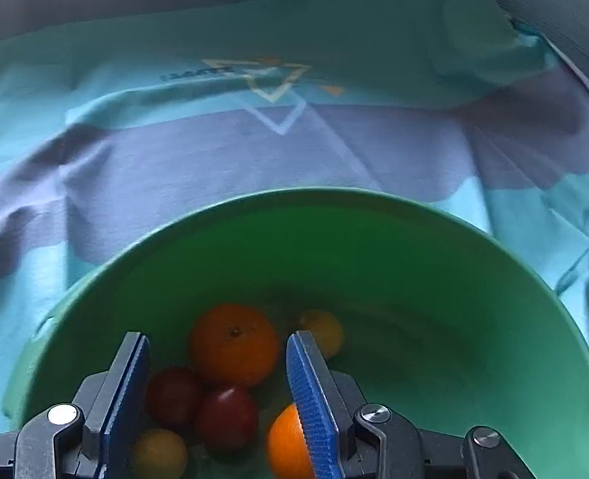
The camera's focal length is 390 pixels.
Q: distance between point (x=87, y=337) and the green bowl at (x=442, y=250)? approx. 6.2 inches
Tell me the distance from the camera to the green bowl at (x=442, y=250). approx. 6.9 inches
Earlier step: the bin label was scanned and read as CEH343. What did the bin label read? CEH343
Please tell me the depth of point (x=23, y=140) as seen from the camera. approx. 12.1 inches
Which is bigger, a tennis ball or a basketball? A basketball
Using depth, how far is point (x=109, y=315) from point (x=172, y=185)? approx. 6.4 inches
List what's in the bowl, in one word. Fruit
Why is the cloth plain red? The cloth isn't plain red; it has blue and teal stripes.
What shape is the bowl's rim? The bowl's rim is round.
